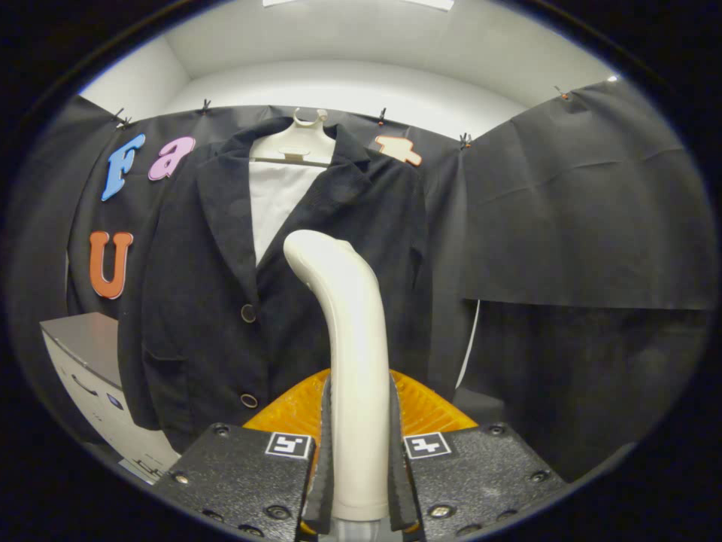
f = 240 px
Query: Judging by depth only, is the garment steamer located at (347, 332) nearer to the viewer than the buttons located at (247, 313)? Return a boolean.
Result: True
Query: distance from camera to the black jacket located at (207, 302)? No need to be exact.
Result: 9 inches.
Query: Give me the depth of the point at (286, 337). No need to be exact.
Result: 10 inches.
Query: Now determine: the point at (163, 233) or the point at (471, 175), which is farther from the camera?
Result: The point at (471, 175).
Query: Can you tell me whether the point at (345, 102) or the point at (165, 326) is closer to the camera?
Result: The point at (165, 326).
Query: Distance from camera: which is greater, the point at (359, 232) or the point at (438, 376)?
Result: The point at (438, 376).
